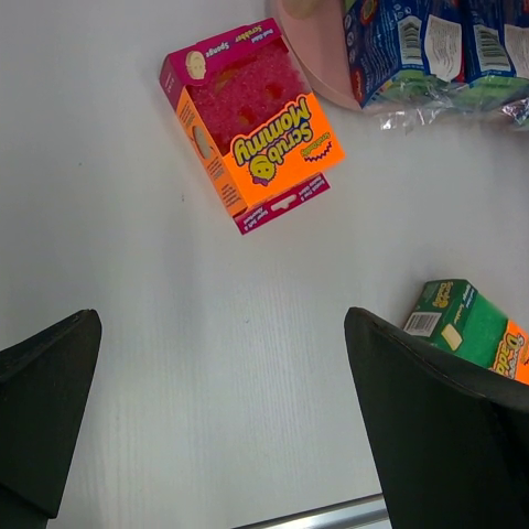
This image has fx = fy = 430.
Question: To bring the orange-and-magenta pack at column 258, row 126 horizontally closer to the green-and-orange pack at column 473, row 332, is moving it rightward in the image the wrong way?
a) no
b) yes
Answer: a

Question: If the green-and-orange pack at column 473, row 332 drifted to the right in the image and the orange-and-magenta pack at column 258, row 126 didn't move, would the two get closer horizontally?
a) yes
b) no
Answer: b

